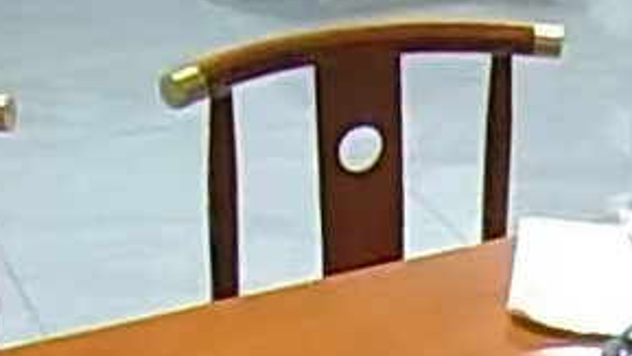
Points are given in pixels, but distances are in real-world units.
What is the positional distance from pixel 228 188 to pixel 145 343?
0.547 meters

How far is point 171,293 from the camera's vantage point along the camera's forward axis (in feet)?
8.615

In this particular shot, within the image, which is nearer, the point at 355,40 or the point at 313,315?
the point at 313,315

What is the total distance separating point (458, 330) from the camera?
1.009 m

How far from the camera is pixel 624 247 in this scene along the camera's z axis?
1.106m

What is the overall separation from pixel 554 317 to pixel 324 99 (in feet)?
1.635

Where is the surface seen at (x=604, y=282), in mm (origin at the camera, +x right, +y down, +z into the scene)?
(216, 78, 1059)

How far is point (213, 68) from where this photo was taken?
1.336 m

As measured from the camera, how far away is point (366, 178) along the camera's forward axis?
1.520 metres

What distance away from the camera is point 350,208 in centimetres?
154.2

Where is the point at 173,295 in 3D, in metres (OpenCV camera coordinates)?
(-0.258, 0.216, 2.646)

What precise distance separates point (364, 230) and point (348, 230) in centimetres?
1.7

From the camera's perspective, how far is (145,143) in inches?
115.12

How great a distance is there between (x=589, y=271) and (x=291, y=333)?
0.238m

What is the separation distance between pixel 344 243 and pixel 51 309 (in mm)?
1047

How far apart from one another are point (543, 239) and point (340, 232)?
1.529ft

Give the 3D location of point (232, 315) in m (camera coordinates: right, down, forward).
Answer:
(-0.058, 0.097, 1.020)

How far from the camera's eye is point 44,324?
2490 millimetres

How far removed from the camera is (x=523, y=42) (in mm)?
1445
